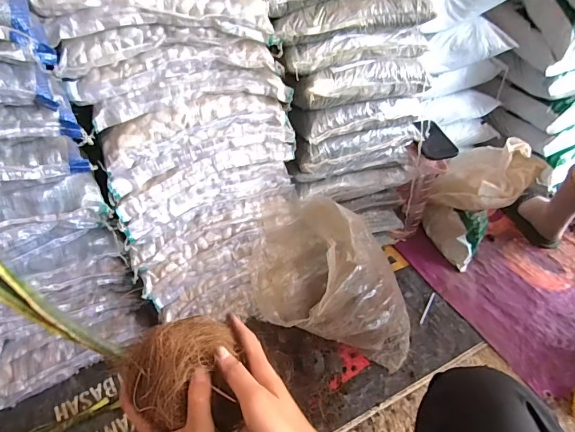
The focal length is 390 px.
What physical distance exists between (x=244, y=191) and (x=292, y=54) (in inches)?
10.36

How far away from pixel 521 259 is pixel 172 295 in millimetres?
892

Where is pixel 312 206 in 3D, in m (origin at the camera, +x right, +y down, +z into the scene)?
(0.047, -0.019, 0.763)

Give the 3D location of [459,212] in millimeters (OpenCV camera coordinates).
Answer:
(442, -9, 1030)

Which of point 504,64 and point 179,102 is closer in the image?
point 179,102

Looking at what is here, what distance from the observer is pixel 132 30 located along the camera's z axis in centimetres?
53.2

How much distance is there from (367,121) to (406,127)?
0.148 metres

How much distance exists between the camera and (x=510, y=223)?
1.155 m

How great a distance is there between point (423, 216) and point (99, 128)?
0.887m

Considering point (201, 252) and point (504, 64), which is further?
point (504, 64)

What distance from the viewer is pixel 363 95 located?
770mm

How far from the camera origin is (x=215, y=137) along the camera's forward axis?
65.9cm

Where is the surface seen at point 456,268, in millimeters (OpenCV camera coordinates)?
(442, 139, 1051)

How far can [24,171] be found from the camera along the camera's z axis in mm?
506

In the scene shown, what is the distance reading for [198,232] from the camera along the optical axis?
0.748 meters

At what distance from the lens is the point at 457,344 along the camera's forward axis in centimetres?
88.1

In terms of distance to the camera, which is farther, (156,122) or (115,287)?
(115,287)

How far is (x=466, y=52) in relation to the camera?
1002 millimetres

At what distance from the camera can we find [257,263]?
2.673 ft

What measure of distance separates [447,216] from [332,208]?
17.78 inches

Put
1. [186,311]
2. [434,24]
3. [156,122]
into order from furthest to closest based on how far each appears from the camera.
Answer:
1. [434,24]
2. [186,311]
3. [156,122]

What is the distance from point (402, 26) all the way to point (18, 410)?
1050 millimetres

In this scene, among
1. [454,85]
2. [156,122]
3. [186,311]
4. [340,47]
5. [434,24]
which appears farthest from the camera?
[454,85]
